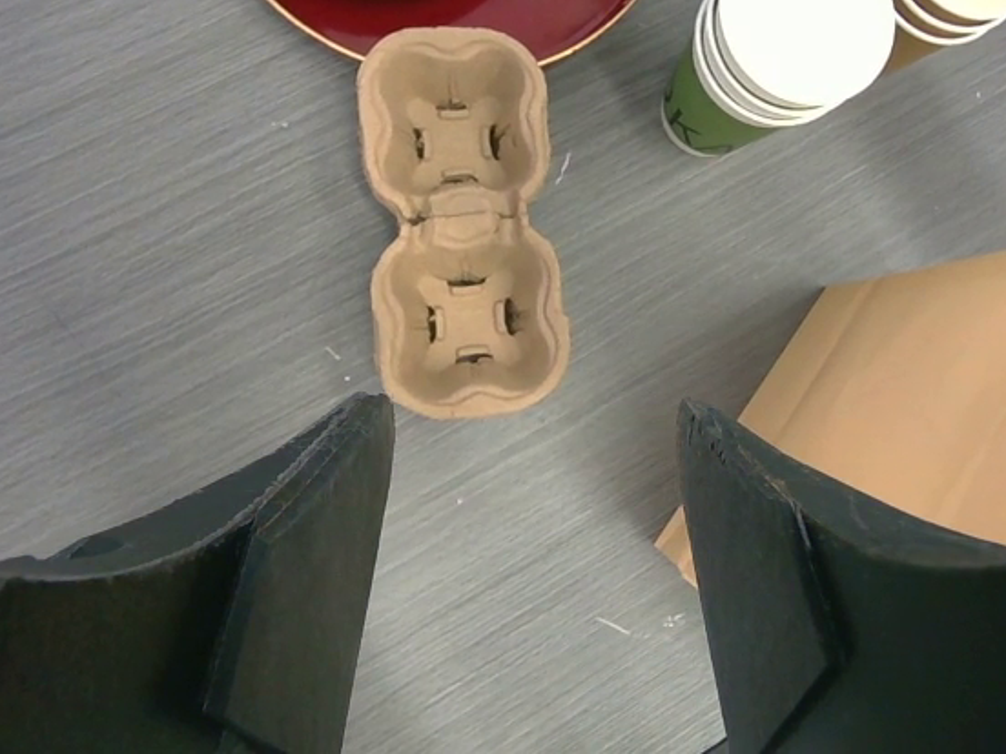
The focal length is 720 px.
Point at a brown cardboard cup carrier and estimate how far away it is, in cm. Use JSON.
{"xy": [456, 139], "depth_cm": 43.4}
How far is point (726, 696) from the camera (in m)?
0.113
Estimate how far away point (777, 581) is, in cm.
8.8
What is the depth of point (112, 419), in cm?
41.5
